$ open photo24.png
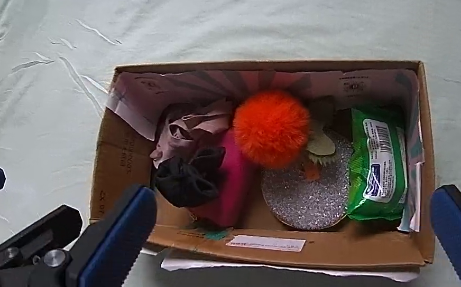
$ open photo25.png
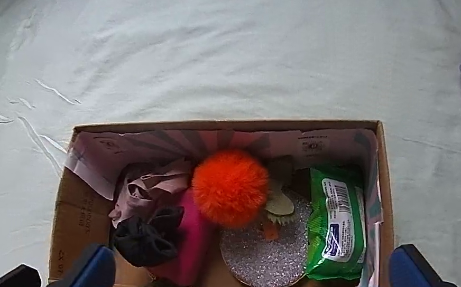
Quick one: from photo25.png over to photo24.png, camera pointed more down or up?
Down.
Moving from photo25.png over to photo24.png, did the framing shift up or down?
Down.
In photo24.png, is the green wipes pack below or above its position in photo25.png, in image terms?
Above.
